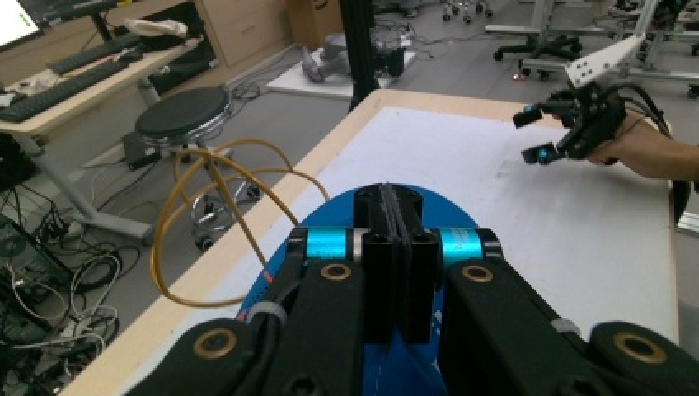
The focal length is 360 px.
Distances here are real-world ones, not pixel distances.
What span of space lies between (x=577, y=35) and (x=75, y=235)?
3.122 meters

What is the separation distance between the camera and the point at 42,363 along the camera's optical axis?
1.179 m

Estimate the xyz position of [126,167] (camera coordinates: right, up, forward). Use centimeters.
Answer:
(-131.5, 17.4, 210.2)

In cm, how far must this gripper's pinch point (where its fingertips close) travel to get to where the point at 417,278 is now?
3.4

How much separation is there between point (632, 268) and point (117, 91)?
59.85 inches

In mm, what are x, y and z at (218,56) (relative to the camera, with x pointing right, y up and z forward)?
(-1016, 1097, 2785)

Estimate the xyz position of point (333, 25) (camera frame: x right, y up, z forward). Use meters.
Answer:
(-0.120, 1.441, 2.994)

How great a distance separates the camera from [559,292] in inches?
15.88

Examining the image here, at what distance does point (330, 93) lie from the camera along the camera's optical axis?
2.302 m

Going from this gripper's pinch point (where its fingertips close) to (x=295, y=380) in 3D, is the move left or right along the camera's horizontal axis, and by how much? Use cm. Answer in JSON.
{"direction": "left", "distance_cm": 1.8}

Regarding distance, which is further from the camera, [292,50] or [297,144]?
[292,50]

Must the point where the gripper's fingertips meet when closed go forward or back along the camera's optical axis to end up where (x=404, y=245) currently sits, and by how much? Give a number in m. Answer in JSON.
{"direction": "back", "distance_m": 0.028}

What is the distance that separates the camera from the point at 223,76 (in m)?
2.864

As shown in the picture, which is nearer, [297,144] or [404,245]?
[404,245]

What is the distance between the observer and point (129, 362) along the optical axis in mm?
435

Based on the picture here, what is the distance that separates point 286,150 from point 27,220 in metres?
1.353

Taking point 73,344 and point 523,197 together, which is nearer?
point 523,197

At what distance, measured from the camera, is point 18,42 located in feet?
4.159

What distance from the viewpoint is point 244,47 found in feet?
9.494

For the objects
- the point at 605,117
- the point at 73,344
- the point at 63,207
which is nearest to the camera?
the point at 605,117

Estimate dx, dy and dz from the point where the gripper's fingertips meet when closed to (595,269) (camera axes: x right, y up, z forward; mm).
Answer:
(281, -79, 304)

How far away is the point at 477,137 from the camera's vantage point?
25.96 inches

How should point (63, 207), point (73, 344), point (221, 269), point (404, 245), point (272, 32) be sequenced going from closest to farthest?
point (404, 245) → point (221, 269) → point (73, 344) → point (63, 207) → point (272, 32)

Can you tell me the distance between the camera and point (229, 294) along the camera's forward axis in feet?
1.569

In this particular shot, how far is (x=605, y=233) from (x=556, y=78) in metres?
1.943

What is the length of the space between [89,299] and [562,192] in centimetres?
161.4

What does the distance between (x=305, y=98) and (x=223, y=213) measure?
1178 millimetres
